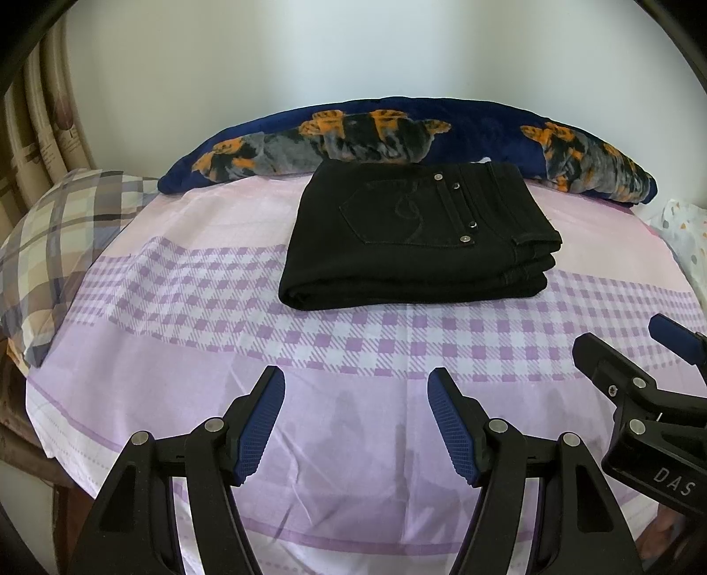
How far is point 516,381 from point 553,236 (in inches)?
5.45

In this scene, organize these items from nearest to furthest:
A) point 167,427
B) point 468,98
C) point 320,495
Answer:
point 320,495 → point 167,427 → point 468,98

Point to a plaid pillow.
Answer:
[58, 239]

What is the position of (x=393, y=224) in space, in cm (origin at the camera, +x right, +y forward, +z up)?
(3.9, 26.7, 7.5)

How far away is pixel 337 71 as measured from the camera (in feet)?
1.295

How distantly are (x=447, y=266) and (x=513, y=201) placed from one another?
0.394 ft

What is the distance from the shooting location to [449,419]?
8.4 cm

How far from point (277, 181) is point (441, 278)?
32.0 centimetres

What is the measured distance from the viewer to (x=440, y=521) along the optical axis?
0.413 feet

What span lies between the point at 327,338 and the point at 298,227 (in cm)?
12.7

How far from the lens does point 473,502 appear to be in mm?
131

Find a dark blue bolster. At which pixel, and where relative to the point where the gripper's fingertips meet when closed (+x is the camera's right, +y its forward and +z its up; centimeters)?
(398, 137), offset (6.8, 23.4, 28.3)

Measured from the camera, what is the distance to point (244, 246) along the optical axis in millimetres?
303

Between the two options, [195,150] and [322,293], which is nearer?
[322,293]

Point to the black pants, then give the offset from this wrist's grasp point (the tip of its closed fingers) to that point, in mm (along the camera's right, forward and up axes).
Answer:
(420, 243), offset (61, 113, 85)

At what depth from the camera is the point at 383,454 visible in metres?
0.158

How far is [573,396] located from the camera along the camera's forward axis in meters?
0.166

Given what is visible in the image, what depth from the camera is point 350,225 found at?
0.269 m

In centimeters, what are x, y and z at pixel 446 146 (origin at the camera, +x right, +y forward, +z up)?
(14.7, 36.5, 24.2)
